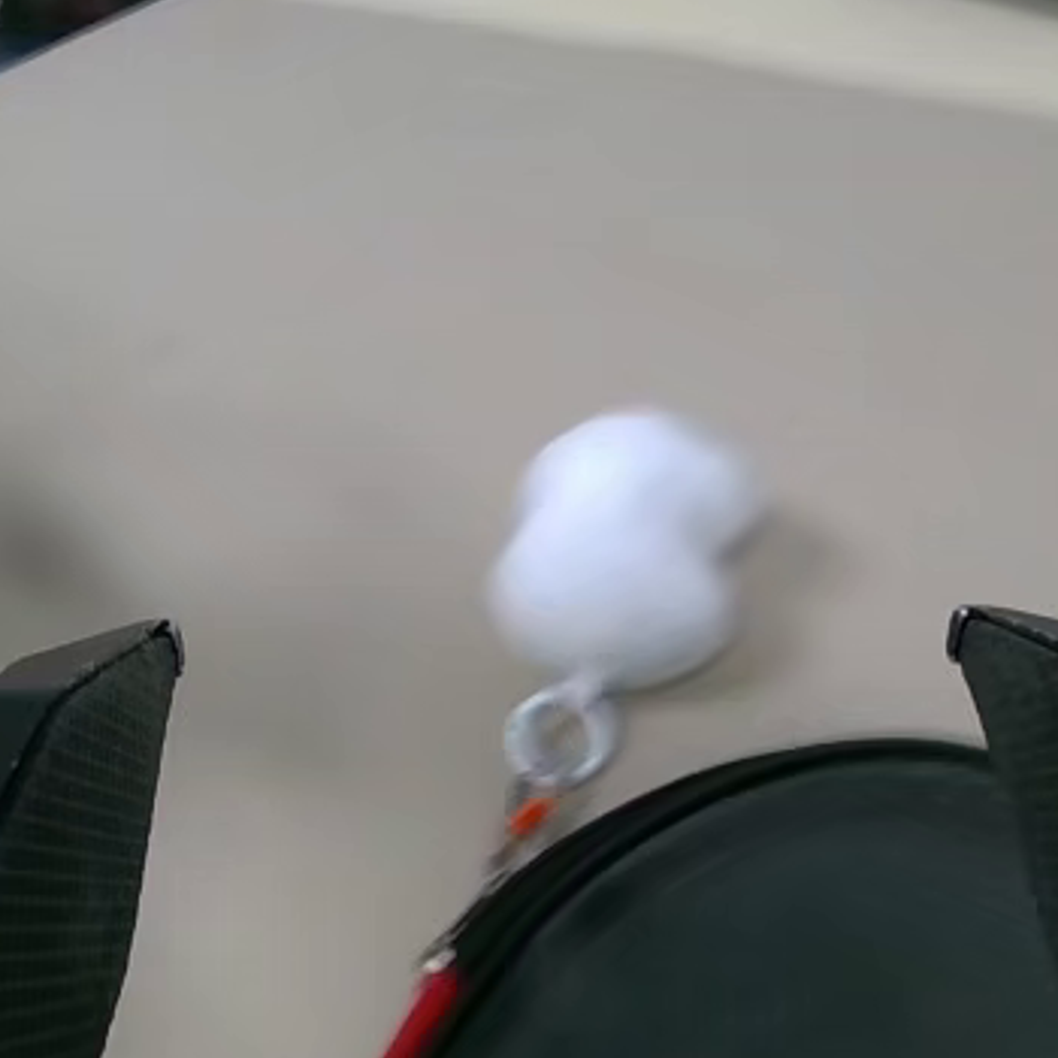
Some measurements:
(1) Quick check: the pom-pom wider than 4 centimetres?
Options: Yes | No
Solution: Yes
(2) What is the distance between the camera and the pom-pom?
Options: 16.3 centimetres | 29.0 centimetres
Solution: 29.0 centimetres
